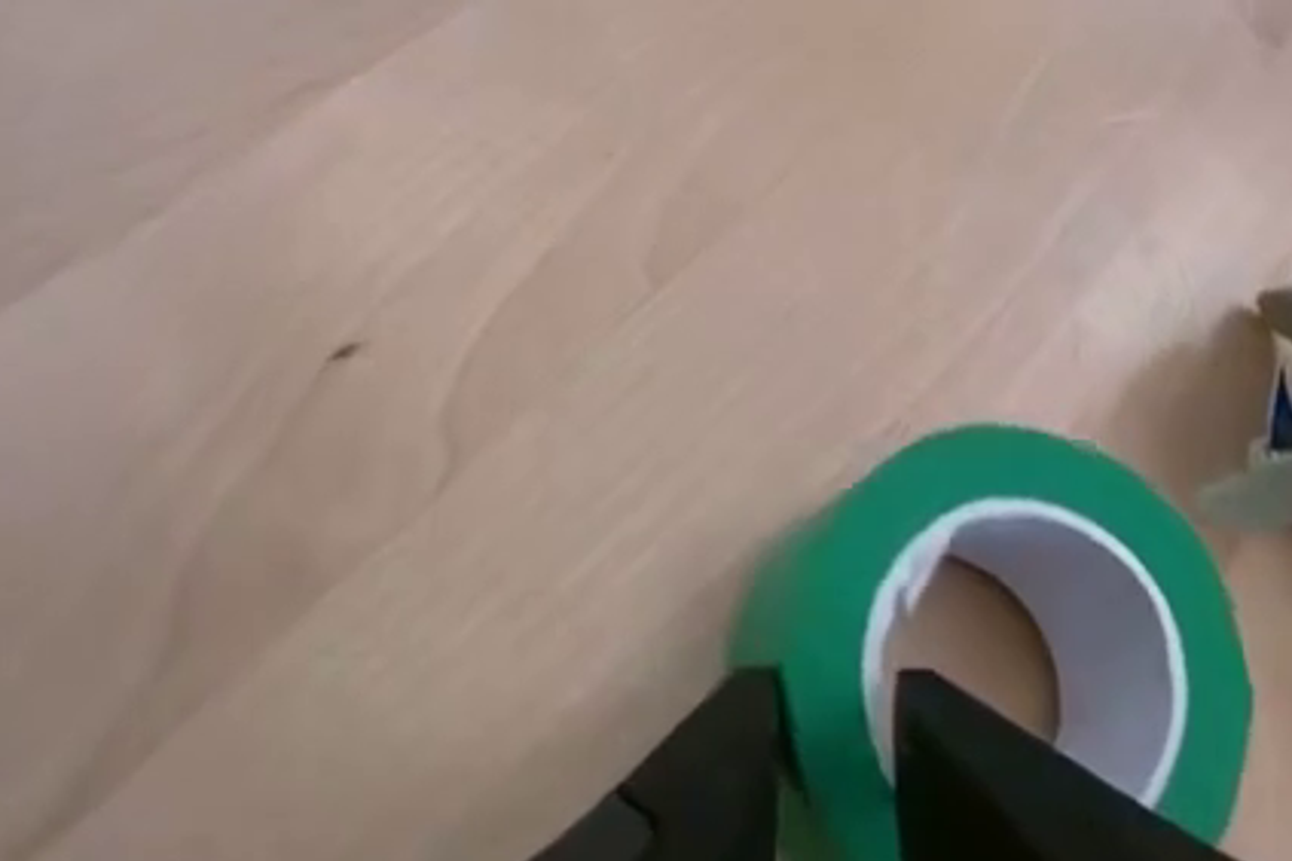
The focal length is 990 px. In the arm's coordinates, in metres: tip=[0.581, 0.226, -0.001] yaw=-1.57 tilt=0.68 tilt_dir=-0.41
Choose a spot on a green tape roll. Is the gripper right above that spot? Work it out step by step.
Green tape roll: pixel (1003, 499)
Where the gripper would land: (846, 716)
Gap right in the image ~ 0.012 m
Gap up in the image ~ 0.022 m
Image right, in the arm's axes = (cos(yaw), sin(yaw)) = (cos(-1.57), sin(-1.57)) = (0.001, -1.000)
Image up, in the arm's axes = (-sin(yaw), cos(yaw)) = (1.000, 0.001)
Move = gap right * image right + gap up * image up = 0.012 * (0.001, -1.000) + 0.022 * (1.000, 0.001) = (0.022, -0.012) m
New position = tip + move = (0.581, 0.226) + (0.022, -0.012) = (0.603, 0.214) m
Length of the move = sqrt(0.022**2 + (-0.012)**2) = 0.025 m
Lined up (within 0.02 m)? 0.025 >= 0.02, so no
